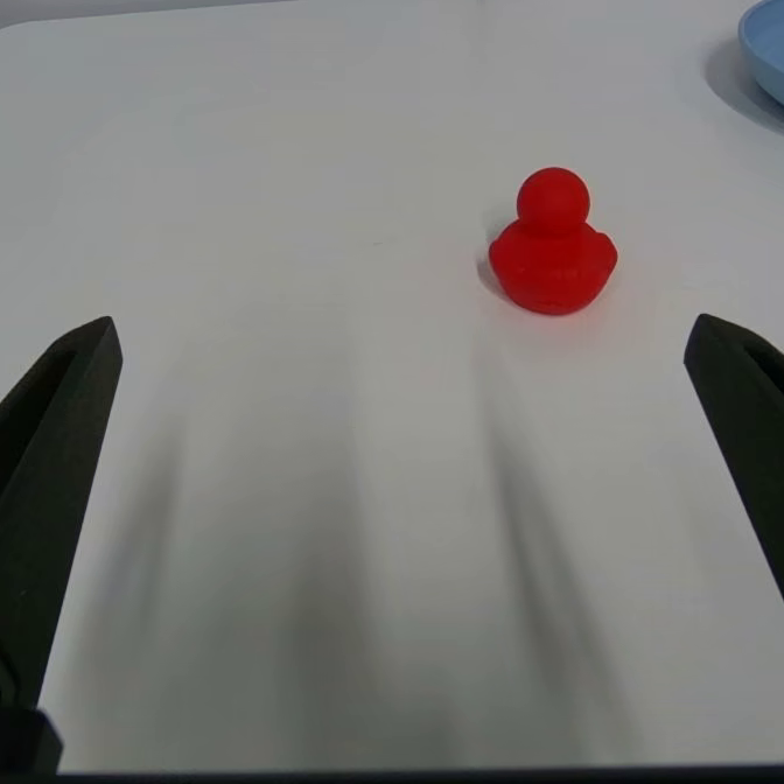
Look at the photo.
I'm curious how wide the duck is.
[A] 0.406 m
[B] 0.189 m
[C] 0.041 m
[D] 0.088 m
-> C
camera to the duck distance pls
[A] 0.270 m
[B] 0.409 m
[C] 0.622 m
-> A
